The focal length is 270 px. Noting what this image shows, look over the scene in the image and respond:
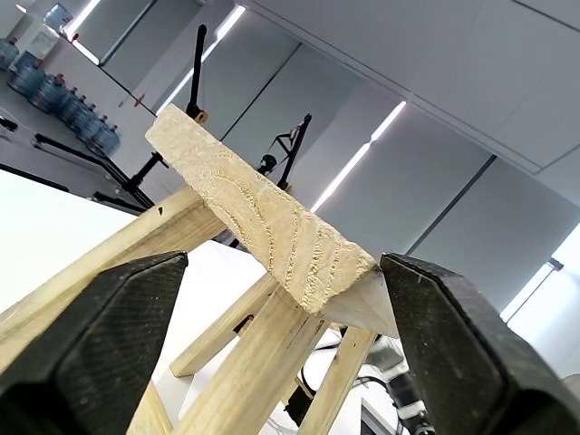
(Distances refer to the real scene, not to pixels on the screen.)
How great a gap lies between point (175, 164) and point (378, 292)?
11.3 cm

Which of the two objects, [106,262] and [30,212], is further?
[30,212]

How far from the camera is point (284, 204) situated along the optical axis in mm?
105

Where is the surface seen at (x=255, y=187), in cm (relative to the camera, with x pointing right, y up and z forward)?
(-1.5, 2.1, 11.6)

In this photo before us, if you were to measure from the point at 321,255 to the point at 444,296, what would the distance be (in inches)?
1.56

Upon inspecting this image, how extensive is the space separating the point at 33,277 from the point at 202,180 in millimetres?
285

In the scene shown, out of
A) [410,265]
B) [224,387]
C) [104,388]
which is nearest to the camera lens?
[104,388]

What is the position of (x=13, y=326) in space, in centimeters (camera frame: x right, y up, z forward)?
(-12.9, -4.2, 12.6)

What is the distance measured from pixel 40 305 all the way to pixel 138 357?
9.8 centimetres

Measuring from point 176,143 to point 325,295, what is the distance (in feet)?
0.369

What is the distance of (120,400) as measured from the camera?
62 mm

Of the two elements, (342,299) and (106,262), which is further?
(106,262)

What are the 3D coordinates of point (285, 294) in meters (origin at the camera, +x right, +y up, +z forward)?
(-0.002, -0.024, 0.115)

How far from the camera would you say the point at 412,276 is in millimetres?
79

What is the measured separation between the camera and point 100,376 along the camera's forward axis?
0.055 meters

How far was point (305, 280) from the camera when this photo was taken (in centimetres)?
9.2

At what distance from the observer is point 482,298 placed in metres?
0.063

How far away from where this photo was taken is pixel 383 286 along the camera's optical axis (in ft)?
0.343

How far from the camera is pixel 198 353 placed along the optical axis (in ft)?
1.055

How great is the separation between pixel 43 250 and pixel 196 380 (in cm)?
24.2

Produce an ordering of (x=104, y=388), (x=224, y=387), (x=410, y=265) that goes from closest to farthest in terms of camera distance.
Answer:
(x=104, y=388)
(x=410, y=265)
(x=224, y=387)

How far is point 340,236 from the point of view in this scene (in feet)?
0.308
